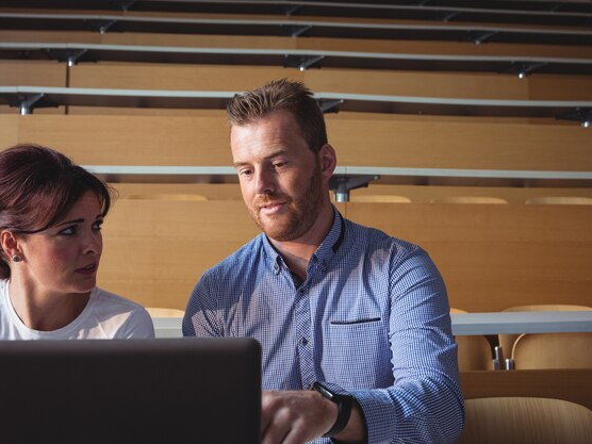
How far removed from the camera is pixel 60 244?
821 millimetres

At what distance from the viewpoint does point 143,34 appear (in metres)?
3.51

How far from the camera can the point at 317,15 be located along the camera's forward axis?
3947 mm

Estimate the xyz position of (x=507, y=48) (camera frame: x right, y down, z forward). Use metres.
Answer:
(1.11, -0.91, 3.67)

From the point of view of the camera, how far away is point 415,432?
62cm

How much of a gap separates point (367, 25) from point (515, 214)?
1.83 metres

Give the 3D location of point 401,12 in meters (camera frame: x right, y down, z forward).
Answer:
(0.59, -1.18, 3.92)

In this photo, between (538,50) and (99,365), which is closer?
(99,365)

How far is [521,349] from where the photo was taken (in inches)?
51.5

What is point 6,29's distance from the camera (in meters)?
3.47

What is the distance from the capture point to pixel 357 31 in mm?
3554

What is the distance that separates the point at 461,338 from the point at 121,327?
0.72m

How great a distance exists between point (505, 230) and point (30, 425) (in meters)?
1.84

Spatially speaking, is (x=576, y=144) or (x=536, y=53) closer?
(x=576, y=144)

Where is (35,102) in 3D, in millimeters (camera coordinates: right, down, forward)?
(-961, -440, 2587)

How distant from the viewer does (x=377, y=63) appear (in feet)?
10.8

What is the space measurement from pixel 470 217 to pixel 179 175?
0.86 m

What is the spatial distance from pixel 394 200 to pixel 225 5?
2039 mm

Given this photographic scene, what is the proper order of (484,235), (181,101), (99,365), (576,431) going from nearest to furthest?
(99,365), (576,431), (484,235), (181,101)

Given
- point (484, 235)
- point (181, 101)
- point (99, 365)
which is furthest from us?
point (181, 101)

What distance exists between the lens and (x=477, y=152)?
8.64 ft

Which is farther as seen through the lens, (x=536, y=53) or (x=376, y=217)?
(x=536, y=53)

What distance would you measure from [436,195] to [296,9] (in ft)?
5.10
